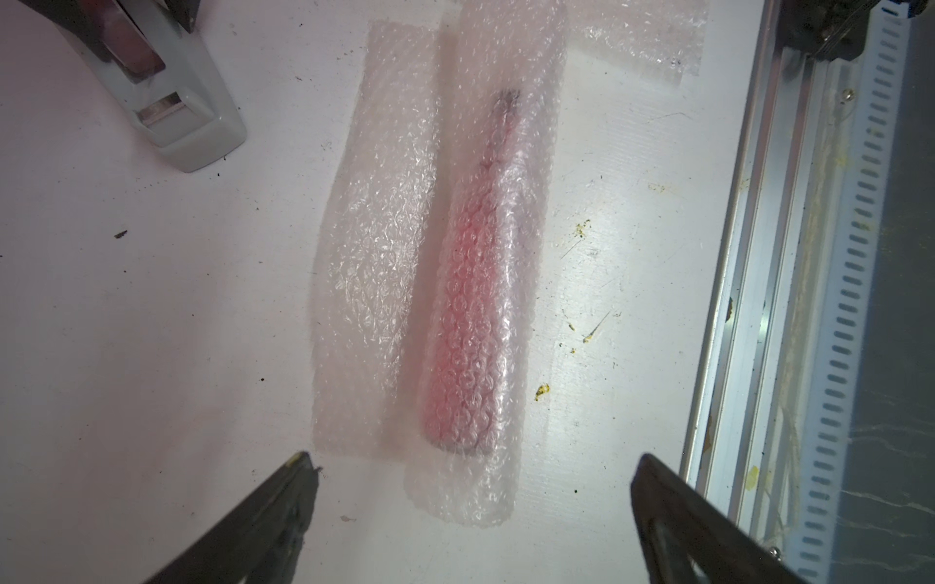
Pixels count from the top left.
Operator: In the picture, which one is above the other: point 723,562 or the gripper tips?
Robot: In the picture, the gripper tips are above point 723,562.
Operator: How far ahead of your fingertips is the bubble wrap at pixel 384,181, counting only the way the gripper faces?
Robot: 18.3 cm ahead.
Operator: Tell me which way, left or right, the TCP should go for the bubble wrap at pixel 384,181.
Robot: For the bubble wrap at pixel 384,181, it's left.
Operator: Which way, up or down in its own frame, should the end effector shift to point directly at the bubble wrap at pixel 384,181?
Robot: It's up.
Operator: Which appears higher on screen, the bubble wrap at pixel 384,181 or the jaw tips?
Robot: In the image, the bubble wrap at pixel 384,181 appears higher than the jaw tips.
